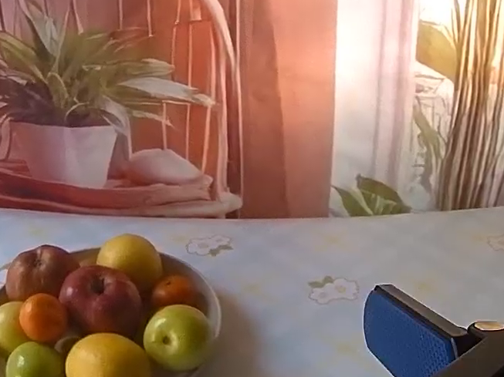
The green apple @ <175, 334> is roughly 5 centimeters across.
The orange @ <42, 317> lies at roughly 38 centimeters from the camera.
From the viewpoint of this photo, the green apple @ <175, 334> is 37 centimeters away.
